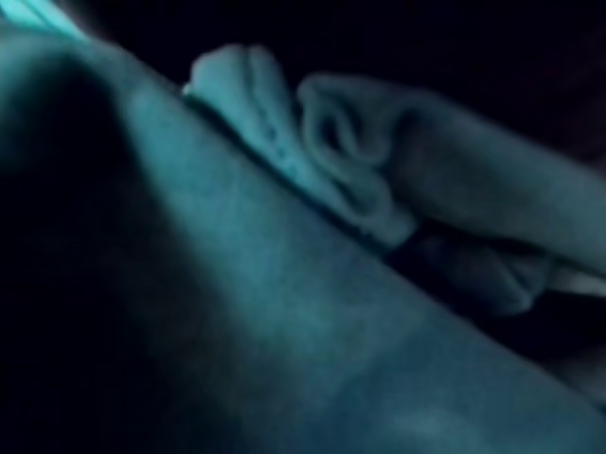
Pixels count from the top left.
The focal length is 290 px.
(1) Estimate depth: the point at [567, 237]. Answer in millimeters. Reply in plain English.
Solution: Estimated at 70 millimeters.
(2) What's the depth to the point at [538, 235], in millimeters? Reply in plain English.
Solution: About 70 millimeters from the camera.
(3) Please compute the straight-line distance between the point at [133, 61] and the point at [184, 288]. Answer in millimeters. Reply in plain English.
Solution: approx 58 millimeters
(4) Between the point at [154, 314] and the point at [567, 237], how far is it, in millimeters? Reply in plain English.
Solution: Around 99 millimeters.
(5) Is the point at [154, 314] out past 40 millimeters from the camera?
Solution: yes
